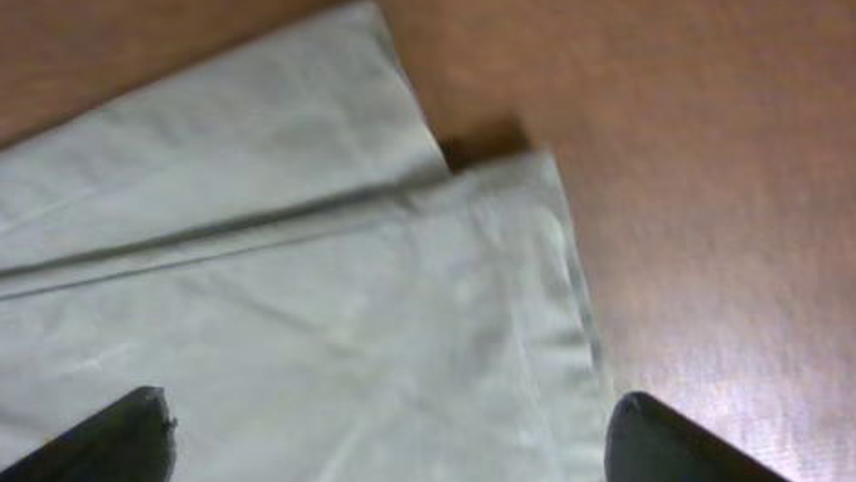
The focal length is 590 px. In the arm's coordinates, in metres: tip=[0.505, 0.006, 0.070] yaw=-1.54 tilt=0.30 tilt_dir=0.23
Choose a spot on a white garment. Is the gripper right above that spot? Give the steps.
White garment: at (354, 333)
Where the gripper would land: (406, 286)
Offset right in the picture ~ -0.015 m
Offset up in the picture ~ -0.015 m
Picture right, in the arm's axes = (cos(yaw), sin(yaw)) = (cos(-1.54), sin(-1.54)) = (0.031, -1.000)
Picture up, in the arm's axes = (-sin(yaw), cos(yaw)) = (1.000, 0.031)
Move = offset right * picture right + offset up * picture up = -0.015 * (0.031, -1.000) + (-0.015) * (1.000, 0.031) = (-0.015, 0.015) m
Goal = tip + move = (0.505, 0.006) + (-0.015, 0.015) = (0.490, 0.021) m
Distance to move = sqrt((-0.015)**2 + 0.015**2) = 0.021 m
Lined up (within 0.02 m)? 0.021 >= 0.02, so no
